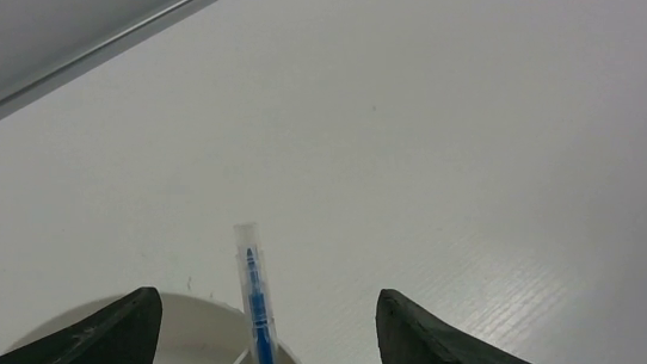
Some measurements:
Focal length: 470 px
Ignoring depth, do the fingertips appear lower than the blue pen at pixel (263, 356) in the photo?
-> no
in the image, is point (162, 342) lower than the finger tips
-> yes
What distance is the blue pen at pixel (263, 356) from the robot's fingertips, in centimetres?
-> 2.1 centimetres
